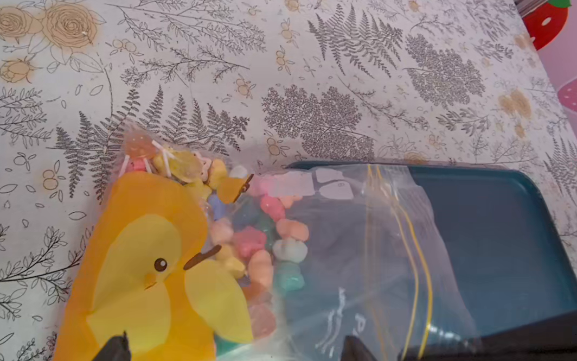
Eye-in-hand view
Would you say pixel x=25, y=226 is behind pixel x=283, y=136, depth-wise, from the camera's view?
no
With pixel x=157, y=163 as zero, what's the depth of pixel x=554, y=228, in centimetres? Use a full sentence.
Compared with pixel x=157, y=163, pixel x=554, y=228 is farther from the lens by 23.0 centimetres.
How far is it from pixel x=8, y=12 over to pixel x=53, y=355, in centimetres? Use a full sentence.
The direct distance between pixel x=8, y=12 and pixel x=53, y=355 works out to 22.8 centimetres.
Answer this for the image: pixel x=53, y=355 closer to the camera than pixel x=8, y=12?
yes
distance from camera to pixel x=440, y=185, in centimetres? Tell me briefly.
By my estimate, pixel x=440, y=185 is 41.8 centimetres from the camera.
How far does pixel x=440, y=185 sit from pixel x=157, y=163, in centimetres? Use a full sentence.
The vector from pixel x=157, y=163 to pixel x=440, y=185 has a length of 30.7 centimetres.
